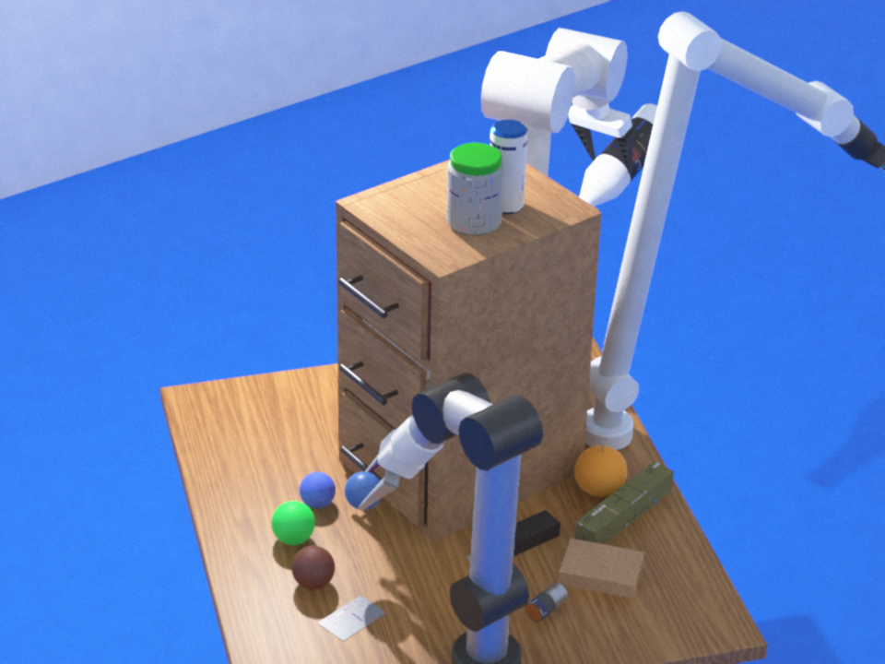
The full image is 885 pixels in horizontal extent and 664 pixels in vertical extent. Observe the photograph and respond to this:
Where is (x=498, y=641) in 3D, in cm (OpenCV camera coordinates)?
(7.8, 43.2, 291.3)

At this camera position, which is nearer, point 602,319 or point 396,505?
point 396,505

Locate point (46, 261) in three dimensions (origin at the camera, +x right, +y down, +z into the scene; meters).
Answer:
(-0.959, -0.171, 5.056)

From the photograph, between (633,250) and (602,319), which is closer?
(633,250)

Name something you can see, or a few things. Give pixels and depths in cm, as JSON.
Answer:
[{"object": "can", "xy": [512, 161], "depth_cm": 301.2}, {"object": "box", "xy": [601, 568], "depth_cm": 311.5}]

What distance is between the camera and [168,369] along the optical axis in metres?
4.696

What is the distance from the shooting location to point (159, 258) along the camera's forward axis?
199.82 inches

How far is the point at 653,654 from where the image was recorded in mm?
3003

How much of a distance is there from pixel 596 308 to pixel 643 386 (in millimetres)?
324

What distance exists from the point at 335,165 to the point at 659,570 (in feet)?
8.259

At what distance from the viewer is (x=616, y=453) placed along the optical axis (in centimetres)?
327.4

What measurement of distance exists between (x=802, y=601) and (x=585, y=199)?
3.065 feet

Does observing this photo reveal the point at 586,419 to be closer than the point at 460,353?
No

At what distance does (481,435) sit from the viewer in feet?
8.823

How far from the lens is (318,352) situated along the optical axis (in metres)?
4.760

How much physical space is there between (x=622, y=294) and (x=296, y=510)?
0.610 meters

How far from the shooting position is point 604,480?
325.1cm

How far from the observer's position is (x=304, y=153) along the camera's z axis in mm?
5512
